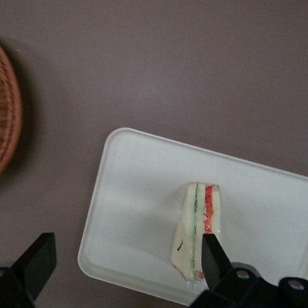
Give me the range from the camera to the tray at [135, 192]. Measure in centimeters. 41.2 centimeters
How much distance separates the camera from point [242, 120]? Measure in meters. 0.393 meters
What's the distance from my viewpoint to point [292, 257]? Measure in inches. 16.0 inches
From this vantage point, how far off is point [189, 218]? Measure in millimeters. 384 millimeters
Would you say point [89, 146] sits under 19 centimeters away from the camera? no
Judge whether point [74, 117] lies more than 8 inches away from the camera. yes
